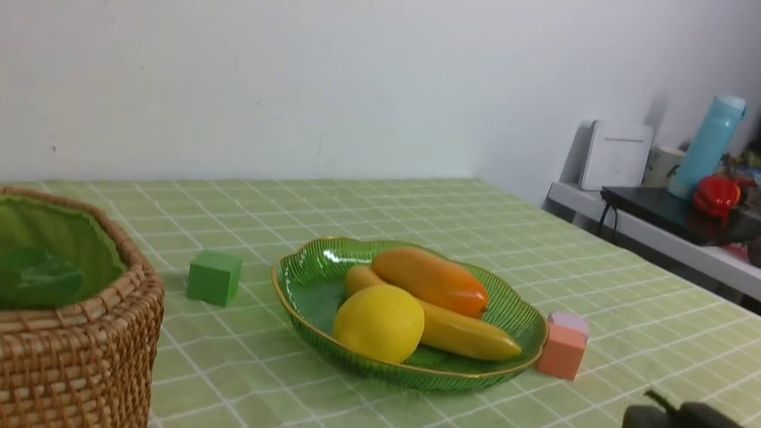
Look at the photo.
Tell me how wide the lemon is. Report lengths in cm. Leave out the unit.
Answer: 6.7
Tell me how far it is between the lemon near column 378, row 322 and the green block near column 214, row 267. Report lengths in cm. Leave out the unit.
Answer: 15.9
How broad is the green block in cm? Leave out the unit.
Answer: 4.2
